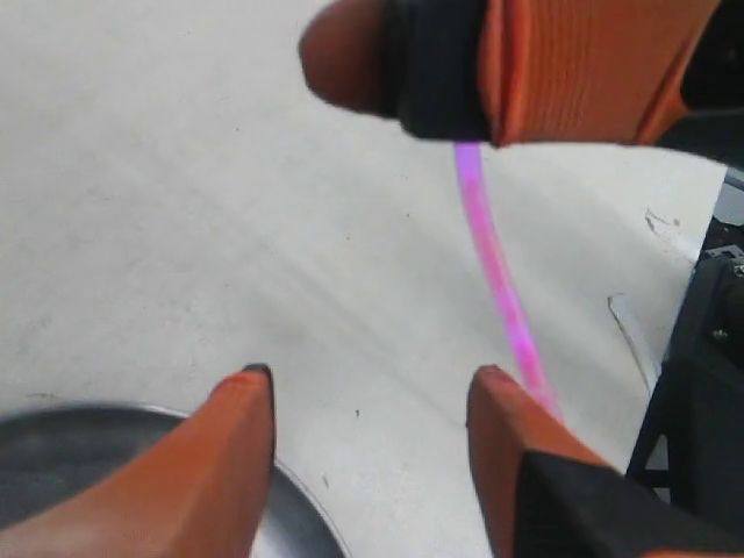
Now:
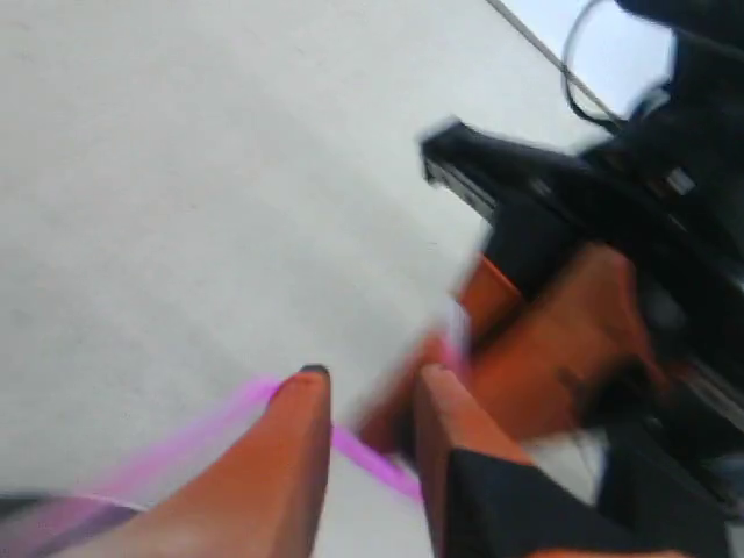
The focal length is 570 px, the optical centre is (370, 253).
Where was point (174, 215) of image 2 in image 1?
[211, 132]
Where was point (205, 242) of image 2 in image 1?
[243, 159]
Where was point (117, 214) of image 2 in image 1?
[154, 133]
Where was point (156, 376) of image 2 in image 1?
[203, 292]
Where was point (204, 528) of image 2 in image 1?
on the gripper
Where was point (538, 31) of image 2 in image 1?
out of view
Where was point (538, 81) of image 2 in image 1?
out of view
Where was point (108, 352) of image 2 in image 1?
[155, 270]
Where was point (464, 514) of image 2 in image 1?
on the gripper
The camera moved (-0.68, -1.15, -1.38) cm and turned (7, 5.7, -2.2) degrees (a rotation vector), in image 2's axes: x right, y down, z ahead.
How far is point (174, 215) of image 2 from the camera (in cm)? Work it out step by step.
In image 1: (211, 132)
Lens distortion: small
Without the rotation = (211, 132) rotated by (-7, -5.7, 2.2) degrees = (155, 193)
Shift in y = 193 − 215 = -22 px
Pixels from centre = 193 − 253 = -60 px
Depth = (focal length × move down − pixels from centre × move ahead) ÷ shift = (570 × (-1.15) − (-60) × (-1.38)) ÷ (-22) = (-655.5 − 82.8) ÷ (-22) = -738.3 ÷ (-22) = 33.6 cm
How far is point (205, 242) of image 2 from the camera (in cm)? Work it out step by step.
In image 1: (243, 159)
Lens distortion: small
Without the rotation = (243, 159) rotated by (-7, -5.7, 2.2) degrees = (186, 222)
Shift in y = 222 − 242 = -20 px
Pixels from centre = 222 − 253 = -31 px
Depth = (focal length × move down − pixels from centre × move ahead) ÷ shift = (570 × (-1.15) − (-31) × (-1.38)) ÷ (-20) = (-655.5 − 42.78) ÷ (-20) = -698.28 ÷ (-20) = 34.9 cm
